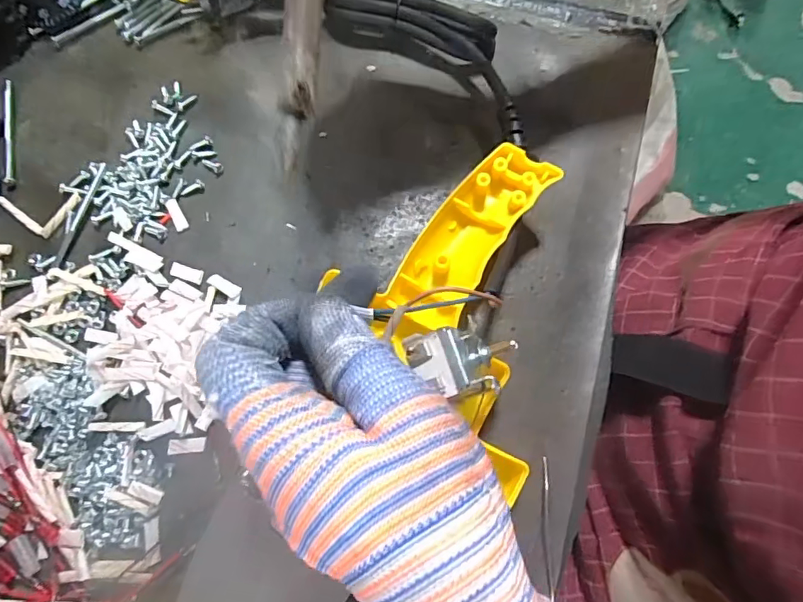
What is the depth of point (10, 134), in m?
0.294
